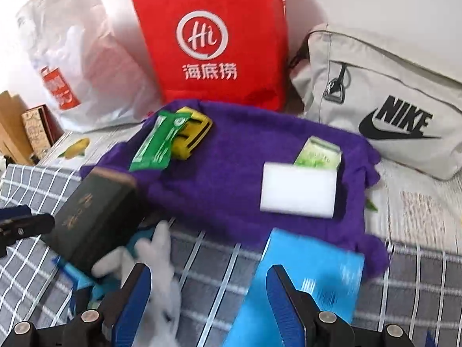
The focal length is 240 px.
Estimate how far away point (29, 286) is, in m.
0.257
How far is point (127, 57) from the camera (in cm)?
38.0
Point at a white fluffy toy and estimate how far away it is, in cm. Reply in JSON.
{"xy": [160, 278], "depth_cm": 22.1}
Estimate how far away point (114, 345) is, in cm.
6.5
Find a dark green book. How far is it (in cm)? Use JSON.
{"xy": [101, 222], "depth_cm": 23.6}
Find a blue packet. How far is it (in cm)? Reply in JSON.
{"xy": [253, 339], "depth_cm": 14.8}
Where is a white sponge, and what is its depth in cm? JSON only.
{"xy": [298, 189], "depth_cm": 23.7}
